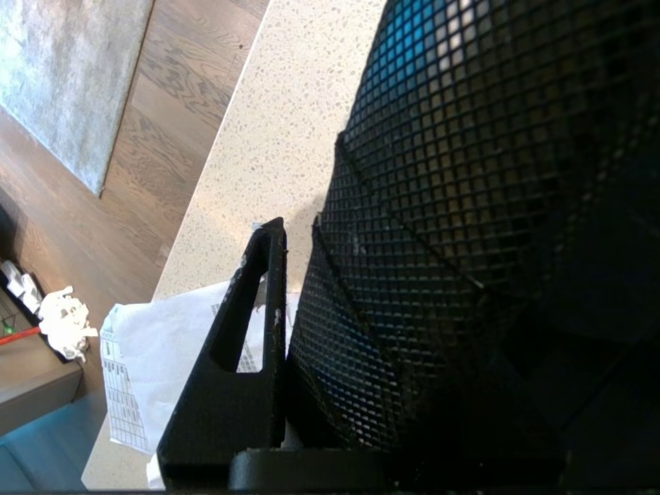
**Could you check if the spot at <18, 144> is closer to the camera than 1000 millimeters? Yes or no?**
no

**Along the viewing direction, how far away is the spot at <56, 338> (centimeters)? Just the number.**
208.1

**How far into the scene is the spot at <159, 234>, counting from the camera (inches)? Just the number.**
69.6

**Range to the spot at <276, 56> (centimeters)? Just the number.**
40.9

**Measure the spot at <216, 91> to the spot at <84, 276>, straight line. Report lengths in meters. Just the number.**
1.211

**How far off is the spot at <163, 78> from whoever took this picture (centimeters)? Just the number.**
158.1

